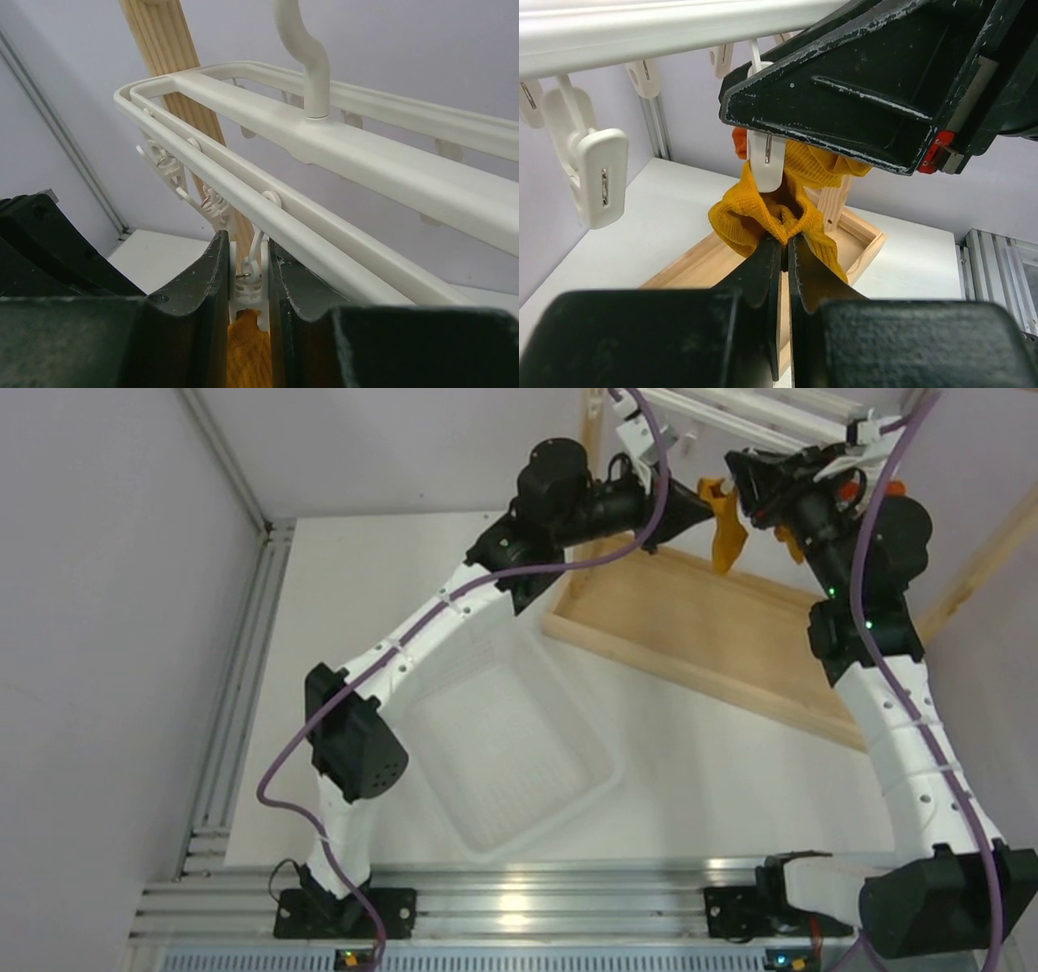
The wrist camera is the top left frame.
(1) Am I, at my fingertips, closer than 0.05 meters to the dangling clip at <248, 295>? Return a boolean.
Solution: True
